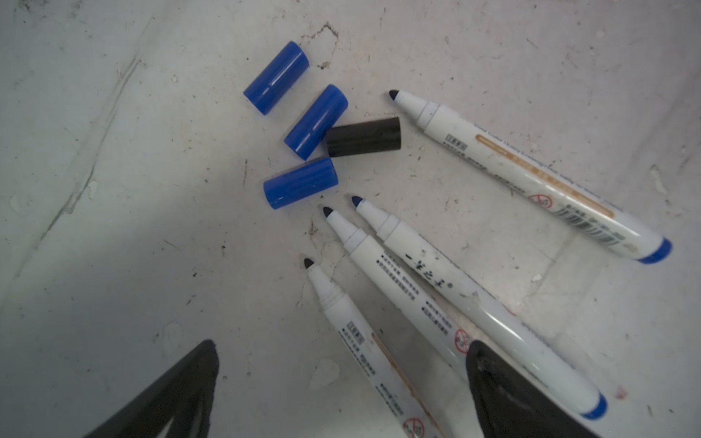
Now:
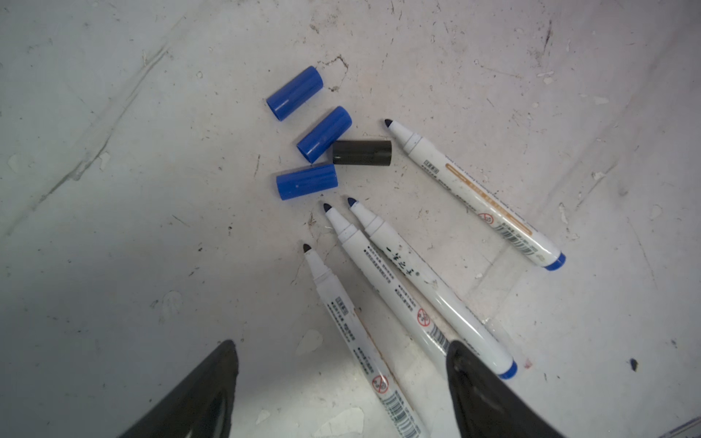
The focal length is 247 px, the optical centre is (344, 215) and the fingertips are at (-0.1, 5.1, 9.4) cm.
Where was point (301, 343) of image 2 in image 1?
[315, 374]
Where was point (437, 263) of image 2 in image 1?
[476, 266]
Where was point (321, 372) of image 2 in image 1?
[341, 409]
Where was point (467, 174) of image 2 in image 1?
[507, 145]
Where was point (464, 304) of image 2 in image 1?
[519, 318]
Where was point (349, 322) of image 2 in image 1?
[366, 352]
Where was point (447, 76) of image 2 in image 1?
[467, 20]
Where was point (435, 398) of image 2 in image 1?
out of view
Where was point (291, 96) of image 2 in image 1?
[271, 83]
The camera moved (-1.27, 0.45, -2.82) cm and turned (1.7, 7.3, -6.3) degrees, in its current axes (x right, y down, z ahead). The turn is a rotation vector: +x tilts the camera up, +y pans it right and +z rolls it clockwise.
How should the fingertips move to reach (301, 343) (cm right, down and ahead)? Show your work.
In image 1: (315, 374)
Lens distortion: small
Without the rotation = (315, 374) rotated by (-1.7, -7.3, 6.3) degrees = (263, 383)
Shift in y = 383 − 343 = 40 px
Pixels from centre = 383 − 215 = 168 px
Depth = (focal length × move down − pixels from centre × move ahead) / shift = (247 × 0.45 − 168 × (-2.82)) / 40 = (111.15 − (-473.76)) / 40 = 584.91 / 40 = 14.6 cm
Right of the camera ≈ -2.5 cm
Down from the camera ≈ 7.1 cm
Offset = (right, down, depth) − fingertips = (-2.5, 7.1, 14.6) − (-0.1, 5.1, 9.4) = (-2.4, 2.0, 5.2) cm
Between the fingers? no
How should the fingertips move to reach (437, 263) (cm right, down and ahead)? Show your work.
In image 1: (476, 266)
Lens distortion: small
Without the rotation = (476, 266) rotated by (-1.7, -7.3, 6.3) degrees = (432, 282)
Shift in y = 282 − 263 = 19 px
Pixels from centre = 282 − 215 = 67 px
Depth = (focal length × move down − pixels from centre × move ahead) / shift = (247 × 0.45 − 67 × (-2.82)) / 19 = (111.15 − (-188.94)) / 19 = 300.09 / 19 = 15.8 cm
Right of the camera ≈ 6.0 cm
Down from the camera ≈ 2.9 cm
Offset = (right, down, depth) − fingertips = (6.0, 2.9, 15.8) − (-0.1, 5.1, 9.4) = (6.1, -2.2, 6.4) cm
Between the fingers? no
